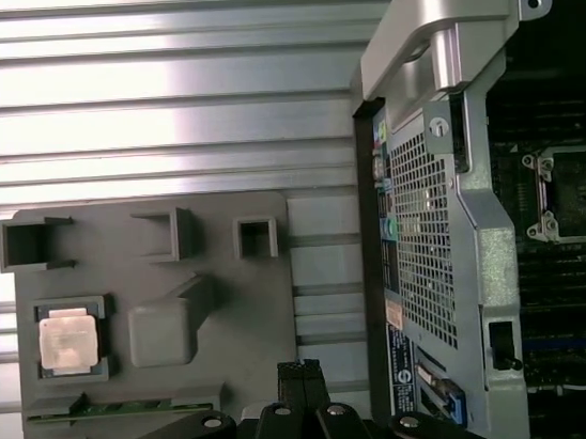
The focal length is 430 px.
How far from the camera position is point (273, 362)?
0.34 metres

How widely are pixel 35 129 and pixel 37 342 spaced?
6.73 inches

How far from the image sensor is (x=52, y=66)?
1.105 feet

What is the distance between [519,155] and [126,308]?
1.080 ft

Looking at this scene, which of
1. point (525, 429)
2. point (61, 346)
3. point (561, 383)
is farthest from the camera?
point (61, 346)

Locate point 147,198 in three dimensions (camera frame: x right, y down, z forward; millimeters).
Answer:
(-118, -17, 338)

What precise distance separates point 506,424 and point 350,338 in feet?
0.57

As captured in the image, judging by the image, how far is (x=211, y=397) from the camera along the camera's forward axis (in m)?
0.31

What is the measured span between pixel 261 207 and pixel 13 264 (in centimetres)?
18.5

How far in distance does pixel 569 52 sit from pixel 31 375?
45.3 centimetres

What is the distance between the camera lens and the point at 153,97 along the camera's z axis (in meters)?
0.34

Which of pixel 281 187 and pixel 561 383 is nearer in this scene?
pixel 561 383

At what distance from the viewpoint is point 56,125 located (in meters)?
0.34

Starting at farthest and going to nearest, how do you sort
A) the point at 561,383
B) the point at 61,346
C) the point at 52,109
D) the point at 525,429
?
1. the point at 52,109
2. the point at 61,346
3. the point at 561,383
4. the point at 525,429

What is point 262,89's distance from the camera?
0.34 meters

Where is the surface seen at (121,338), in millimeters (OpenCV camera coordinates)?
(-135, 93, 329)

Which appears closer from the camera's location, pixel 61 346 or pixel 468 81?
pixel 468 81

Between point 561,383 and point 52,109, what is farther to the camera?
point 52,109

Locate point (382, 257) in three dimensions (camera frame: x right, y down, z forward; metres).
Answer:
(0.068, 0.029, 0.328)

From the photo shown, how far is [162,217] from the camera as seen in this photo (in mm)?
318

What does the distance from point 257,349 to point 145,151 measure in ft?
0.60

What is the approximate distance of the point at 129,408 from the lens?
1.027ft

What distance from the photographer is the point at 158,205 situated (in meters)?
0.34
